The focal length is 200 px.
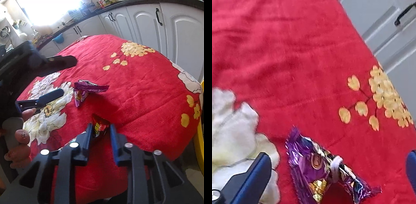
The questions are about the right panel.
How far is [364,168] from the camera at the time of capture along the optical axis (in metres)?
0.18

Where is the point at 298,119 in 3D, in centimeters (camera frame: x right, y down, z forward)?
(-1.3, 1.5, 16.6)

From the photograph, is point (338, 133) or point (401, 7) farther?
point (401, 7)

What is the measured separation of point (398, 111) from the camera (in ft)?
0.77

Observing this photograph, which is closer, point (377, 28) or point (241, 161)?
point (241, 161)

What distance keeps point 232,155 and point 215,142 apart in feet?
0.05

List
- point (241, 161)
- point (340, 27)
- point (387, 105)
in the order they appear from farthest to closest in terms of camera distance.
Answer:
point (340, 27), point (387, 105), point (241, 161)

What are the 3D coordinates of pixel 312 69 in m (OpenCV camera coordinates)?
(-0.001, -0.034, 0.206)

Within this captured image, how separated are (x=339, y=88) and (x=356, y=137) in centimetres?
5.6

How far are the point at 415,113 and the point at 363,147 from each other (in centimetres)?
53.9

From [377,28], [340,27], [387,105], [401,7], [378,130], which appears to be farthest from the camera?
[377,28]

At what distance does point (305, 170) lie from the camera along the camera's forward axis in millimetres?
134

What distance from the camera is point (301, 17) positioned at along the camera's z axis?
0.24 meters

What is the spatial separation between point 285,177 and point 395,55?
65.5 cm

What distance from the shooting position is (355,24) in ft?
2.56

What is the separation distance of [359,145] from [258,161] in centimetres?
11.4

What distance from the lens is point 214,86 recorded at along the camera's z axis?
0.452 ft

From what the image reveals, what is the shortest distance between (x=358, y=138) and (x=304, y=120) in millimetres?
61

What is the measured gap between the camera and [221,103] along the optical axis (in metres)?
0.14

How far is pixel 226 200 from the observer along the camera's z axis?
0.07 metres

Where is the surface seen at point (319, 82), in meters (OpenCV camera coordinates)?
(0.006, -0.020, 0.202)

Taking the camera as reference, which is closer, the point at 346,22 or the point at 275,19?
the point at 275,19

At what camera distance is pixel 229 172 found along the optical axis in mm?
115
